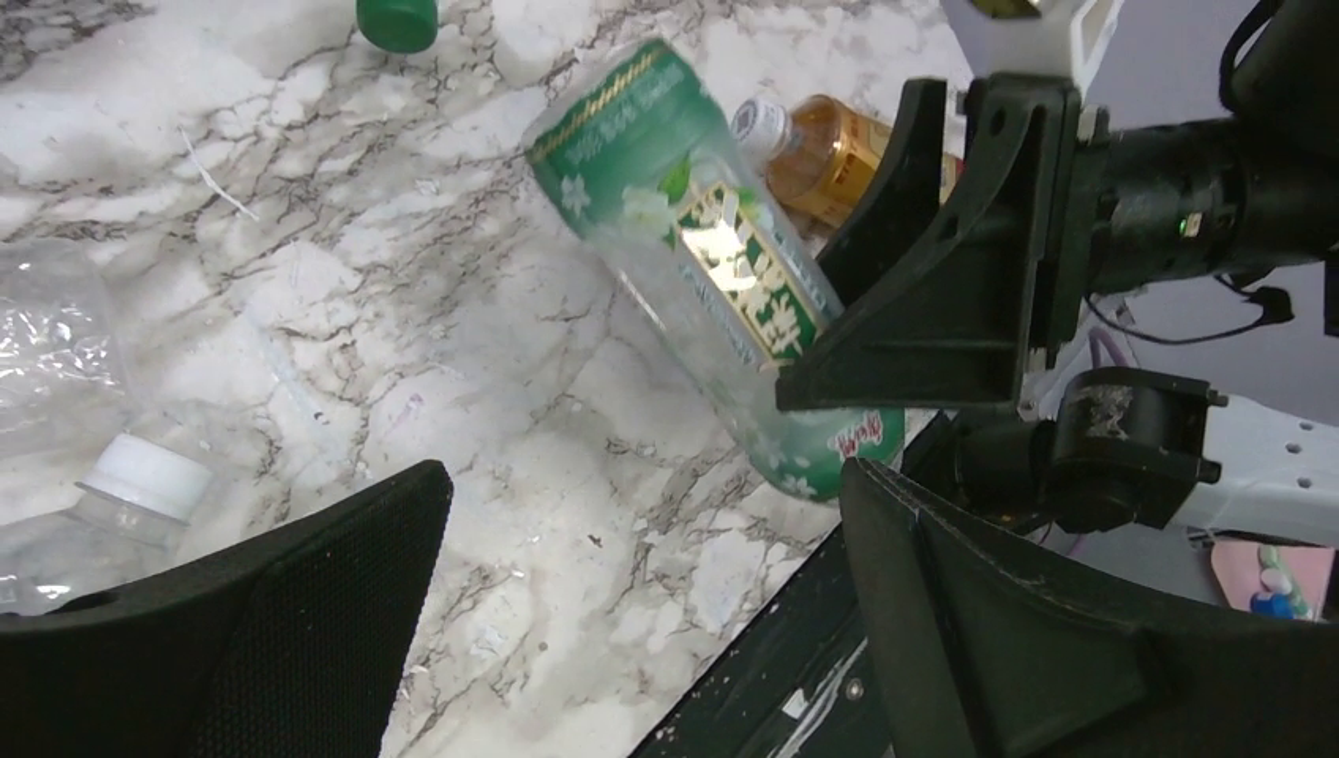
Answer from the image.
**To move the white cap seen at 141,474 onto the spot where the bottle seen at 652,188 is, which way and how far in camera left/right, up/down and forward/back?**
Right 155 millimetres, up 90 millimetres and forward 13 millimetres.

**In terms of width, is the white cap seen at 141,474 larger than 30 millimetres?**
No.

